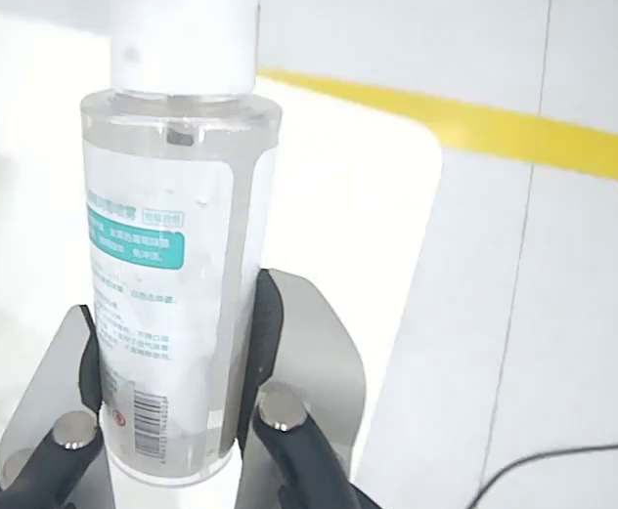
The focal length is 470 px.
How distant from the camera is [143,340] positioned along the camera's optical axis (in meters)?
0.088

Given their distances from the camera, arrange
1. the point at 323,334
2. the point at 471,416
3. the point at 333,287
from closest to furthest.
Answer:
the point at 323,334
the point at 333,287
the point at 471,416

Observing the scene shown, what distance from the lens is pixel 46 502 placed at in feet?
0.206

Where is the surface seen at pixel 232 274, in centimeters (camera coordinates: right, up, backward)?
(-1.5, -0.5, -8.9)

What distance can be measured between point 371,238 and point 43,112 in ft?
0.838

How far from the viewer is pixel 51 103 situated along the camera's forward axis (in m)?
0.315

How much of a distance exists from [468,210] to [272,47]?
19.39 inches

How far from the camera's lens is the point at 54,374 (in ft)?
0.288

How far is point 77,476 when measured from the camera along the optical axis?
0.226 feet

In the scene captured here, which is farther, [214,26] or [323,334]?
[323,334]

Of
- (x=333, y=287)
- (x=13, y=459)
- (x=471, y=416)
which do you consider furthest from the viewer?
(x=471, y=416)

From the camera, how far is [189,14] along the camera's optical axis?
71mm

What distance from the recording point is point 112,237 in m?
0.080

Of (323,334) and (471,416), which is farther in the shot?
(471,416)

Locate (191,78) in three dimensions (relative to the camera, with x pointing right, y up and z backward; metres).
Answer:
(-0.019, 0.027, -0.075)

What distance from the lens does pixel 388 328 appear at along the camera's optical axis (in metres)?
0.363

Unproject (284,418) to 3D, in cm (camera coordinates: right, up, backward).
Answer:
(-0.4, -3.0, -8.2)

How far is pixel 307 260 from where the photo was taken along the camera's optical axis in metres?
0.352

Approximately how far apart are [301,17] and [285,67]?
0.109m

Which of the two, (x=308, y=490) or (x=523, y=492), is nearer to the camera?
(x=308, y=490)

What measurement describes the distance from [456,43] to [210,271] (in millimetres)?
1065

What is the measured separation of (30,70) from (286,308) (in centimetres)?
31.9

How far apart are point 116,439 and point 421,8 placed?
3.544ft
